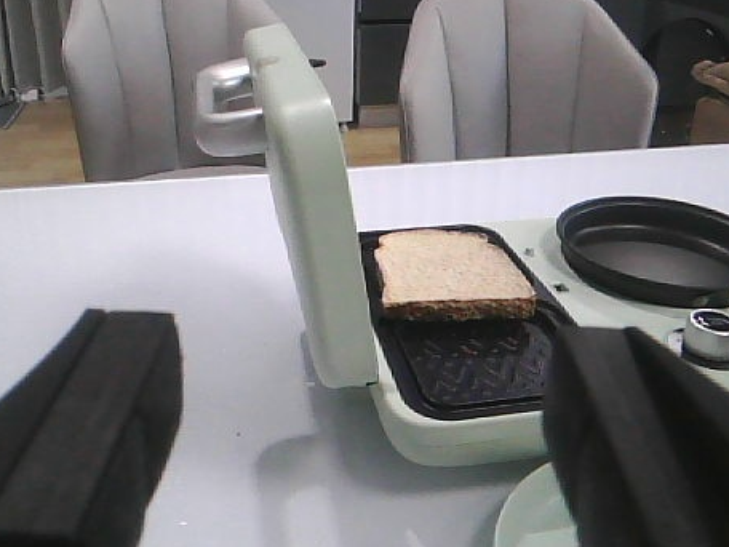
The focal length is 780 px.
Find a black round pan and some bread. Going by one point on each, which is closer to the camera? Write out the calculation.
Black round pan: pixel (645, 248), depth: about 65.4 cm
Bread: pixel (442, 275), depth: about 56.0 cm
Depths: 56.0 < 65.4
Closer to the camera: bread
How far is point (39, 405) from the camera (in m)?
0.078
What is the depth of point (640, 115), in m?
1.404
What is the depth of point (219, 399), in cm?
54.6
